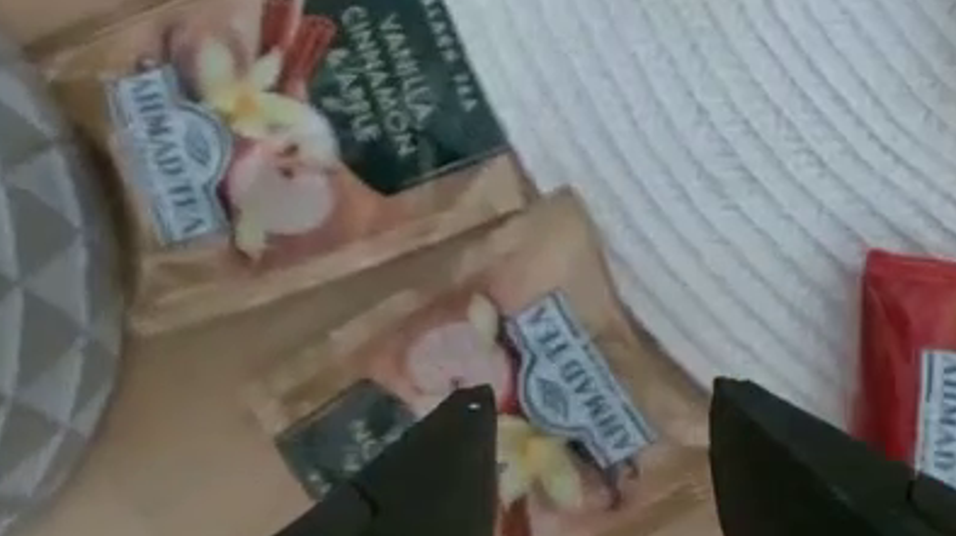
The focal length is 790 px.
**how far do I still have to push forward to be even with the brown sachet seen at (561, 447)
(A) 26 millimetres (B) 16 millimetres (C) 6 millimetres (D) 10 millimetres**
A

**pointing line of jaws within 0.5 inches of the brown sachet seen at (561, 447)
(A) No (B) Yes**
A

